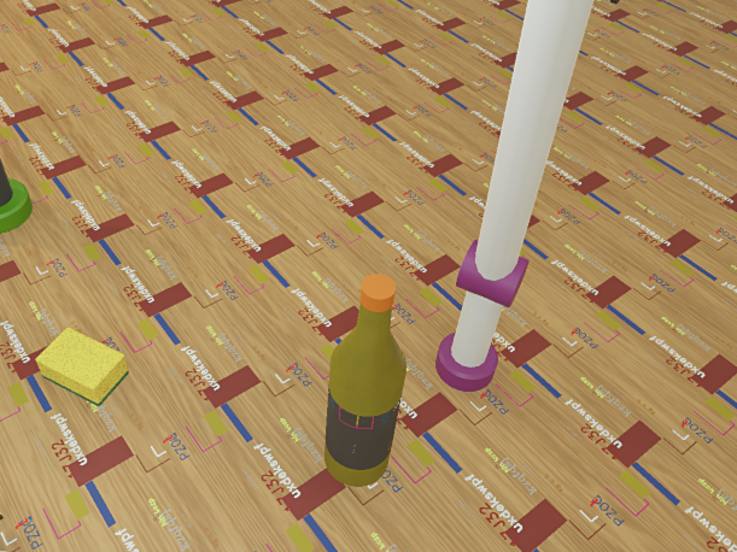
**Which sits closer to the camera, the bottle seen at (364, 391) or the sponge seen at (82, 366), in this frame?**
The bottle

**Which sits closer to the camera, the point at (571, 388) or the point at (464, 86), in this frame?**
The point at (571, 388)

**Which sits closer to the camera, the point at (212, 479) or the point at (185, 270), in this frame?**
The point at (212, 479)

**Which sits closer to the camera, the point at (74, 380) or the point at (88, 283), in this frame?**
The point at (74, 380)

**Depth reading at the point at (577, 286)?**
42 inches

